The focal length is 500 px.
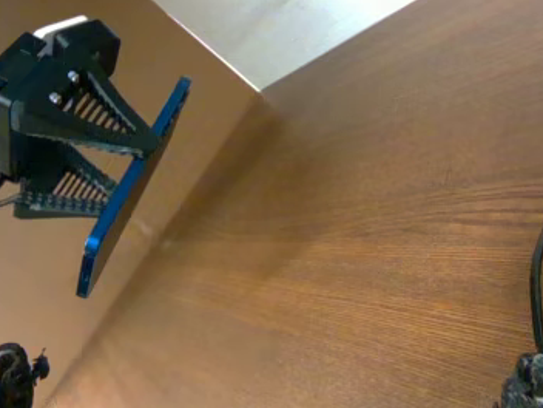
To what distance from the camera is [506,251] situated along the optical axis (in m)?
0.303

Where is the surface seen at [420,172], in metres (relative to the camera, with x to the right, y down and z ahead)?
(0.127, -0.027, 0.427)

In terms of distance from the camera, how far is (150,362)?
63.6cm

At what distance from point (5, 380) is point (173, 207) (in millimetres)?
958

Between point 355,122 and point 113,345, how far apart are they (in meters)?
0.515

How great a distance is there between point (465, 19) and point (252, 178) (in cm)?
37.5

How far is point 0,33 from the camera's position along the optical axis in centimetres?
91.0

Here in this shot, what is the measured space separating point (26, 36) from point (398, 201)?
30.1cm

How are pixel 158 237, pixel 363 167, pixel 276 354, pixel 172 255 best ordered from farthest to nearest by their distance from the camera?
1. pixel 158 237
2. pixel 172 255
3. pixel 363 167
4. pixel 276 354

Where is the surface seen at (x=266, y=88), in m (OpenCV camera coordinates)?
(-0.012, -0.253, 1.095)

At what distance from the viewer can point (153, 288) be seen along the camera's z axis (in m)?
0.819

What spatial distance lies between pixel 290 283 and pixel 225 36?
71.1cm

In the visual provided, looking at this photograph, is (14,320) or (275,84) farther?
(275,84)

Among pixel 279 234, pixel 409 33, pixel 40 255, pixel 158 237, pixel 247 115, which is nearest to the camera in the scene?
pixel 279 234

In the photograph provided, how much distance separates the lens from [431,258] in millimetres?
349

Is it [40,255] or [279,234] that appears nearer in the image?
[279,234]

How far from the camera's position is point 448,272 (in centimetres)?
33.0

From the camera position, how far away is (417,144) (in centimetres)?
46.0

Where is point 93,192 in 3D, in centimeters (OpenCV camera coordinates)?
(-14.3, -0.9, 40.2)

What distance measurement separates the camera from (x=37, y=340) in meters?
0.899

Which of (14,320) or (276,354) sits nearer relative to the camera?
(276,354)

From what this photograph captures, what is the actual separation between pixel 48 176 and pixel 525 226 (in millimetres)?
322

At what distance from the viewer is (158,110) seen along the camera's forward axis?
3.409ft
